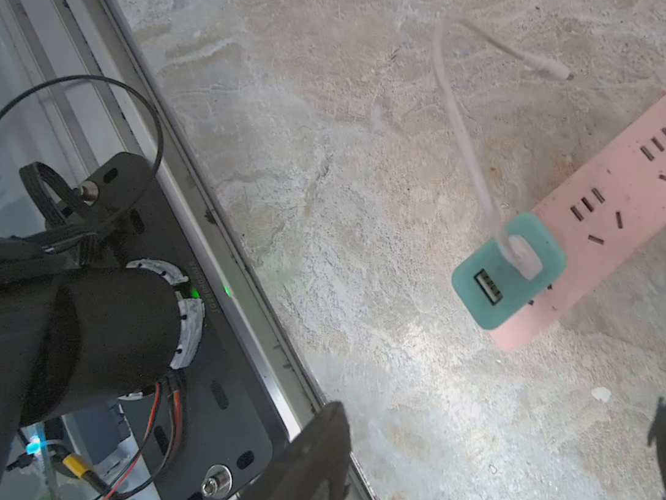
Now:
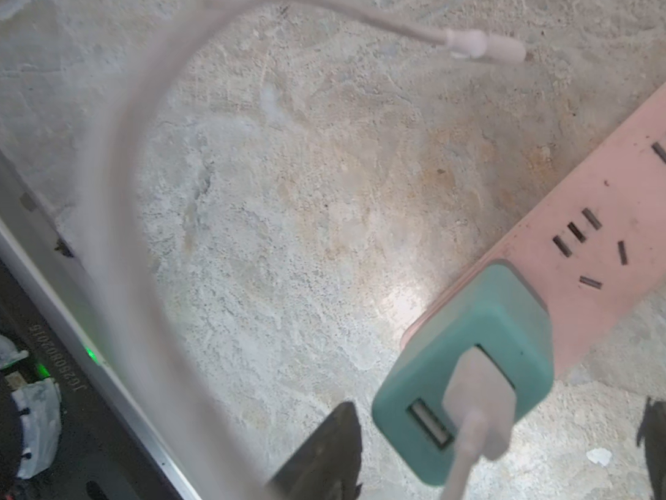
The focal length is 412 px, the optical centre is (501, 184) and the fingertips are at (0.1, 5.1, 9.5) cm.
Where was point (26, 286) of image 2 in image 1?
[189, 235]
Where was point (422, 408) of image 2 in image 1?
[484, 277]
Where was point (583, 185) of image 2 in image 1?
[592, 172]
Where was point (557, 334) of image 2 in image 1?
[571, 272]
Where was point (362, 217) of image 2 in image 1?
[433, 198]
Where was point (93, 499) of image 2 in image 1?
[214, 394]
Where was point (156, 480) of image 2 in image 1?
[259, 387]
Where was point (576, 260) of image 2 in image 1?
[586, 223]
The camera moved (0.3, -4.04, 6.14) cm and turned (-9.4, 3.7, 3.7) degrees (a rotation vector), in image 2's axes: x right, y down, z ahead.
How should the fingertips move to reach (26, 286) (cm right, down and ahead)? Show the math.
In image 1: (189, 235)
Lens distortion: small
Corrected for the turn = (189, 235) rotated by (9.4, -3.7, -3.7) degrees = (151, 190)
Disparity in x = 151 - 26 = 125 px
Pixels from centre = 151 - 501 = -350 px
Depth = (focal length * move right - pixels from centre * move ahead) / disparity = (412 * 0.3 - (-350) * 6.14) / 125 = (123.6 - (-2149)) / 125 = 2272.6 / 125 = 18.2 cm
Right of the camera ~ -21.0 cm
Down from the camera ~ 4.2 cm
From the fingertips = (right, down, depth) - fingertips = (-21.0, 4.2, 18.2) - (0.1, 5.1, 9.5) = (-21.1, -0.9, 8.7) cm
Would closing now pinch that exact spot? no
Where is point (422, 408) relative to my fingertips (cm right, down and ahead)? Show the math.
In image 1: (484, 277)
Lens distortion: small
Corrected for the turn = (484, 277) rotated by (9.4, -3.7, -3.7) degrees = (462, 210)
Disparity in y = 210 - 408 = -198 px
Pixels from centre = 210 - 184 = 26 px
Depth = (focal length * move down - pixels from centre * move ahead) / disparity = (412 * (-4.04) - 26 * 6.14) / (-198) = (-1664.48 - 159.64) / (-198) = -1824.12 / (-198) = 9.2 cm
Right of the camera ~ -1.7 cm
Down from the camera ~ 4.6 cm
From the fingertips = (right, down, depth) - fingertips = (-1.7, 4.6, 9.2) - (0.1, 5.1, 9.5) = (-1.8, -0.5, -0.3) cm
Would closing now pinch that exact spot? yes
